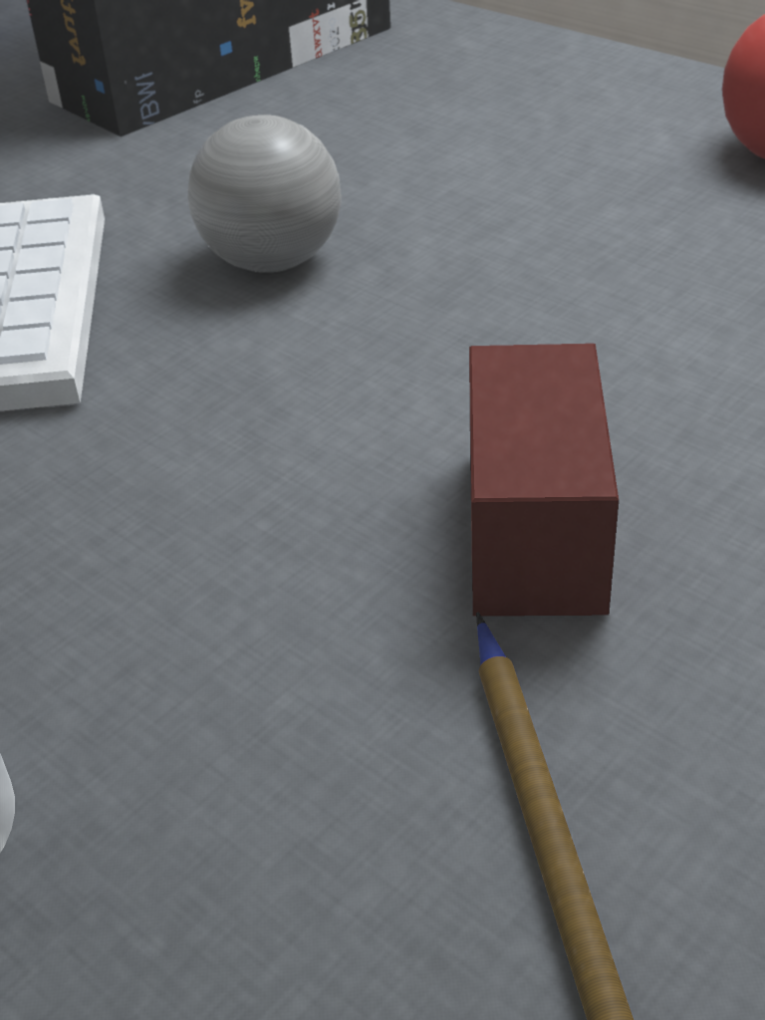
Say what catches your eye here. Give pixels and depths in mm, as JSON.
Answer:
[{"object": "ball", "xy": [264, 193], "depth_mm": 457}]

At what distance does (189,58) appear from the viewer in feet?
1.978

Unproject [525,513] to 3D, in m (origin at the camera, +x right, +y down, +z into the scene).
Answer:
(0.036, 0.001, 0.326)

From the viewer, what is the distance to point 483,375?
0.365 m

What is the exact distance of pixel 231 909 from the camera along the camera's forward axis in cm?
28.7

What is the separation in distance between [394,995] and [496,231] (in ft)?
1.061

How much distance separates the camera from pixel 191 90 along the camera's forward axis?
0.612 metres

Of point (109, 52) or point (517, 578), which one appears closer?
point (517, 578)

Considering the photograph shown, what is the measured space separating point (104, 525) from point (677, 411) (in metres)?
0.183

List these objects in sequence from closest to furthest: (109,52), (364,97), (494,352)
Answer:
(494,352) → (109,52) → (364,97)

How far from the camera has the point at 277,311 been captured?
475 mm

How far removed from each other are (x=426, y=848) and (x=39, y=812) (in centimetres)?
9.3

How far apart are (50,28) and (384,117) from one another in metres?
0.158

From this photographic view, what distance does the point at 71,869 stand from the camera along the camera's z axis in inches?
11.69

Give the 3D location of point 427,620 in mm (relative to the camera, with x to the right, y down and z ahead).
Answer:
(12, 30, 351)

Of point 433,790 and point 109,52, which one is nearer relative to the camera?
point 433,790

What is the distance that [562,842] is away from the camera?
0.936ft

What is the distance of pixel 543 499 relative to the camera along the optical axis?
32.3 centimetres
